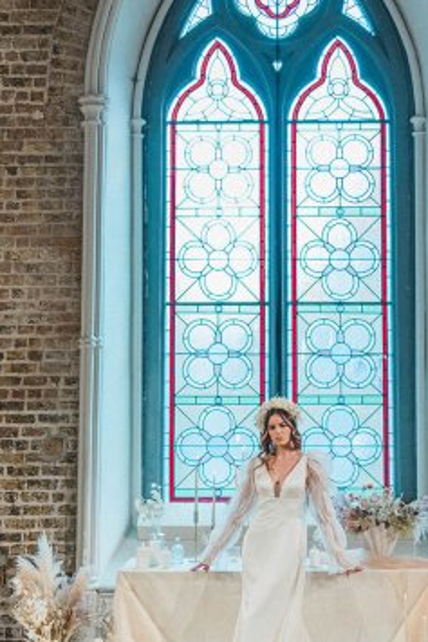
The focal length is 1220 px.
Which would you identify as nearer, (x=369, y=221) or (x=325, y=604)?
(x=325, y=604)

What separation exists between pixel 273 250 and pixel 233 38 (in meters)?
1.46

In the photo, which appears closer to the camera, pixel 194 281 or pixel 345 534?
pixel 345 534

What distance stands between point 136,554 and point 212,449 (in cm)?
122

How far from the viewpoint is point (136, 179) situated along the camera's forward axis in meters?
7.96

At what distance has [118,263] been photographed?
299 inches

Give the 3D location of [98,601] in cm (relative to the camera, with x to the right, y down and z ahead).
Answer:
(-66, 160, 698)

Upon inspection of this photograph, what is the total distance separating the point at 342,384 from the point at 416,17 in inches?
95.3

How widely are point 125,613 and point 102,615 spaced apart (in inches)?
38.4

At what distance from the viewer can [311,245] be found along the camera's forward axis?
792 cm

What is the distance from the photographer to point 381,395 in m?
7.79

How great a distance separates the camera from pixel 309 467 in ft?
19.8

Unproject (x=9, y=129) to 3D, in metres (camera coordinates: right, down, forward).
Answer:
(-1.22, -1.15, 7.39)

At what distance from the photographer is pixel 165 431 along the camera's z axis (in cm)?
789

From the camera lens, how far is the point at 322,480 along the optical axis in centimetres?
602

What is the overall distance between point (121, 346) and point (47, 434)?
0.77 metres

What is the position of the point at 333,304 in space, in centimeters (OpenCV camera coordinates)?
(77, -11, 788)

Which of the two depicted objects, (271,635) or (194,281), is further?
(194,281)

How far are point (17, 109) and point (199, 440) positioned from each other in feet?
7.72

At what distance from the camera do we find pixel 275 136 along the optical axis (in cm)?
801

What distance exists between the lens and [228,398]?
25.7 ft
